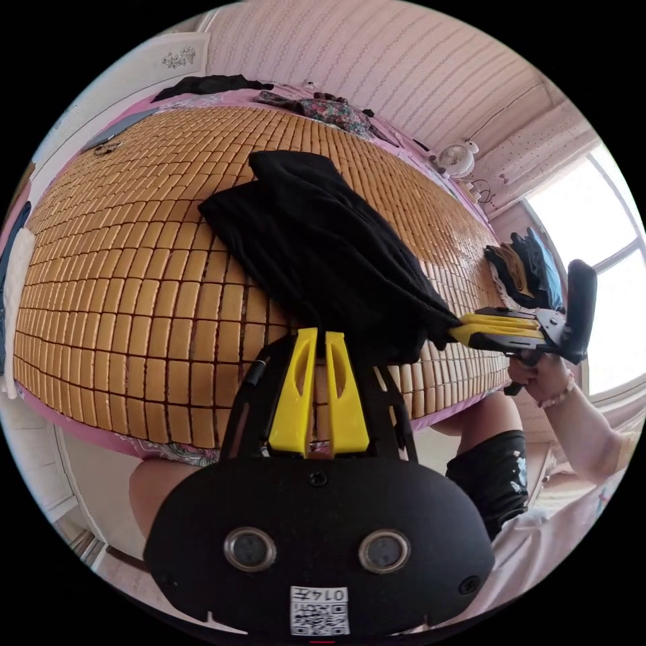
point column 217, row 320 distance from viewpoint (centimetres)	17.6
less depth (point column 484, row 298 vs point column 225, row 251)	point column 225, row 251
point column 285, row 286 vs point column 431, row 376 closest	point column 285, row 286
